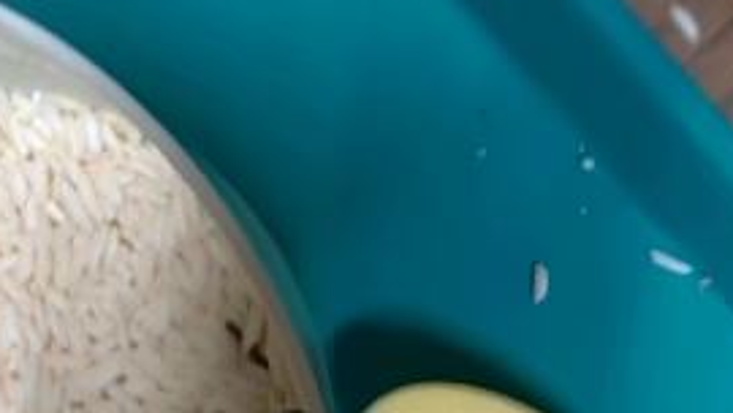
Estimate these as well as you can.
The depth of the spot at 185,384 is 12 cm.
The depth of the spot at 731,237 is 13 cm.
The depth of the spot at 23,327 is 12 cm.
The depth of the spot at 137,218 is 13 cm.
The depth of the spot at 609,351 is 15 cm.
